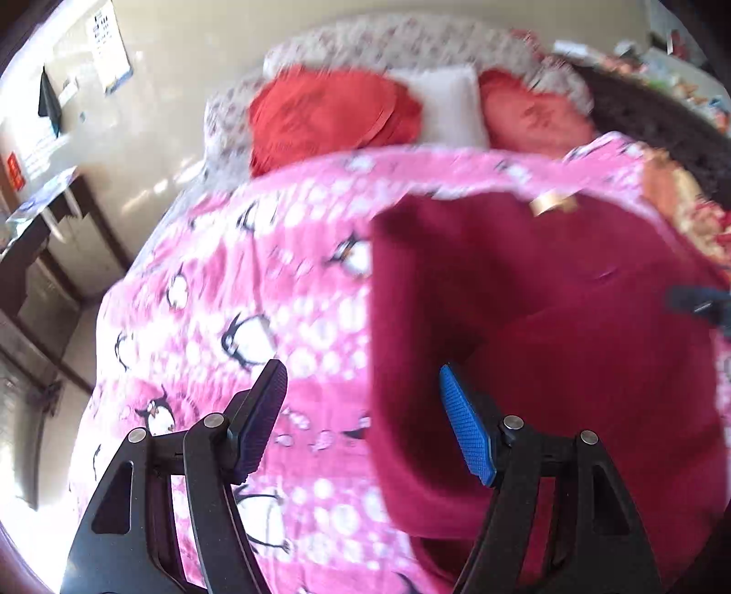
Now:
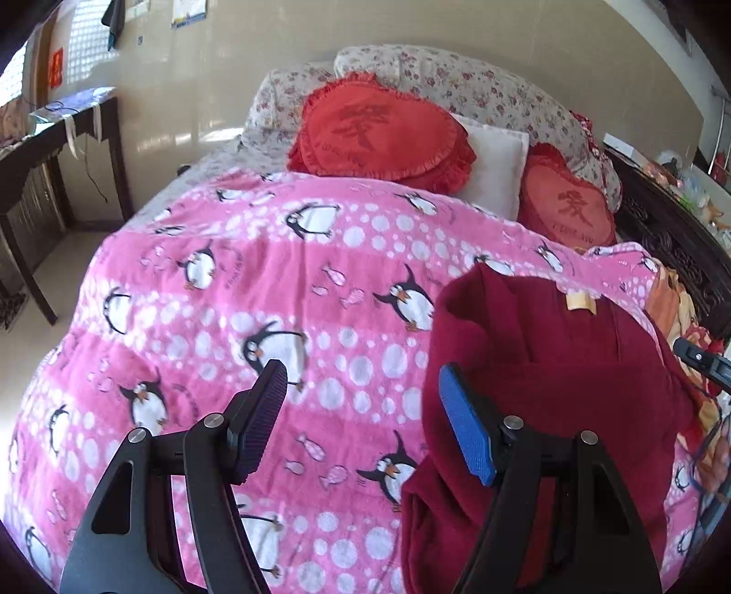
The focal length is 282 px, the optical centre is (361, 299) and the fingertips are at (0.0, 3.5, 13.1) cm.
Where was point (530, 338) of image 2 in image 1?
[492, 254]
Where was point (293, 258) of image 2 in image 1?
[247, 253]
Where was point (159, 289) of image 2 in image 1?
[151, 320]
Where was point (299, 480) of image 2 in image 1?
[291, 452]
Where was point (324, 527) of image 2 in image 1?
[321, 494]
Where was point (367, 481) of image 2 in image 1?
[354, 441]
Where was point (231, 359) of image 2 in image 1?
[216, 358]
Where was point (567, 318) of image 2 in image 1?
[535, 224]
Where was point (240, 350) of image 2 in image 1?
[220, 347]
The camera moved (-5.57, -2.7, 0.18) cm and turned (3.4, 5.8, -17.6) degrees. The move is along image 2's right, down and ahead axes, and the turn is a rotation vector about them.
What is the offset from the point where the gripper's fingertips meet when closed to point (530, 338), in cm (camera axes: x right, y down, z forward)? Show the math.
Match in image 1: (492, 254)
Lens distortion: too large to triangulate
Depth ≈ 19.4 cm
Right of the camera ≈ 13.4 cm
Down from the camera ≈ 3.1 cm
From the fingertips = (right, down, depth) - fingertips = (13.4, 3.1, 19.4) - (0.0, 3.5, 13.1) = (13.4, -0.4, 6.3) cm
Between the fingers? no
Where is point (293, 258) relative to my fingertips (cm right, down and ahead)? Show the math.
Match in image 1: (247, 253)
Lens distortion: too large to triangulate
Depth ≈ 23.2 cm
Right of the camera ≈ -5.7 cm
Down from the camera ≈ -3.5 cm
From the fingertips = (right, down, depth) - fingertips = (-5.7, -3.5, 23.2) - (0.0, 3.5, 13.1) = (-5.7, -7.0, 10.1) cm
Between the fingers? no
